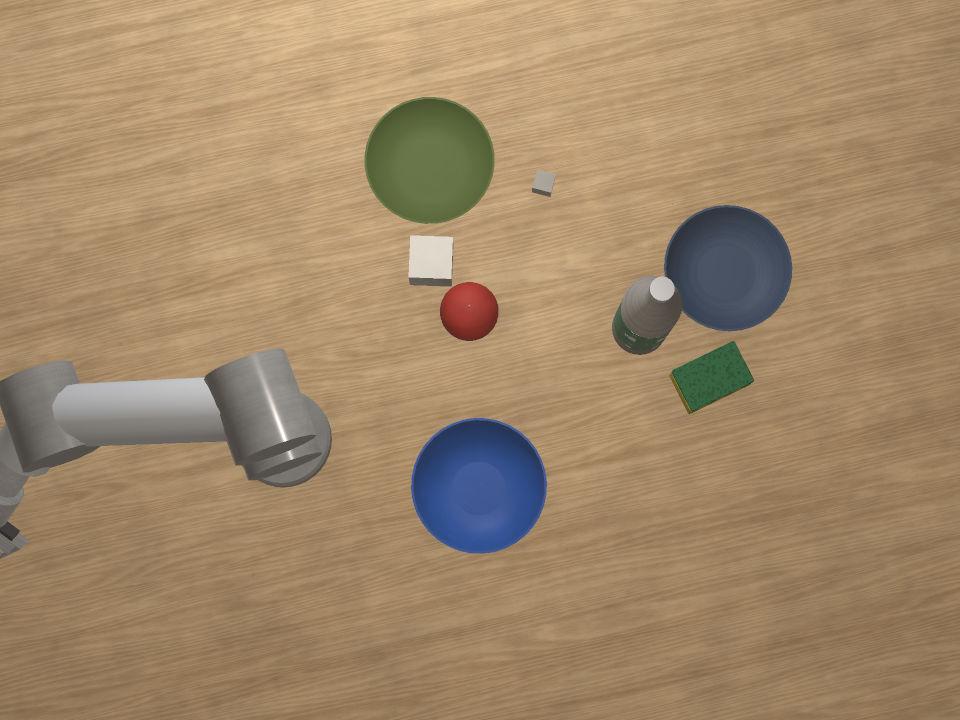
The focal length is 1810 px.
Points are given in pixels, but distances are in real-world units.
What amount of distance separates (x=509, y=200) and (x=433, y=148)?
0.424 ft

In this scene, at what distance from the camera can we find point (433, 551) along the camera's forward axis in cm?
245.4

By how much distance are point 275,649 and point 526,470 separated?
16.36 inches

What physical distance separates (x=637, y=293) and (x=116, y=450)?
29.54 inches

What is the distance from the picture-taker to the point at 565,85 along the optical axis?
254.6cm

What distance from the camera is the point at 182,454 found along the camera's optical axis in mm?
2470

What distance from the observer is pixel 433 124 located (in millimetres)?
2528

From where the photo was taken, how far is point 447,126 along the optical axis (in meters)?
2.527

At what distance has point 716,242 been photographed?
2.511 meters

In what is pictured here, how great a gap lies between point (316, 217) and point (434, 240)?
0.181 meters

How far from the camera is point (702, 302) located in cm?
249.7

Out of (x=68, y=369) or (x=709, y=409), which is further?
(x=709, y=409)

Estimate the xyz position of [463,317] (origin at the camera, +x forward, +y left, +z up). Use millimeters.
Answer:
(2426, 22, 57)

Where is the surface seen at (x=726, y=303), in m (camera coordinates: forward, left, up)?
(2.499, -0.341, 0.078)

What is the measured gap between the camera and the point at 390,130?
251.7cm

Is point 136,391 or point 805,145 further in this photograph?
point 805,145

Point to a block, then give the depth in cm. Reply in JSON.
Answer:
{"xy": [431, 260], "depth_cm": 245.1}
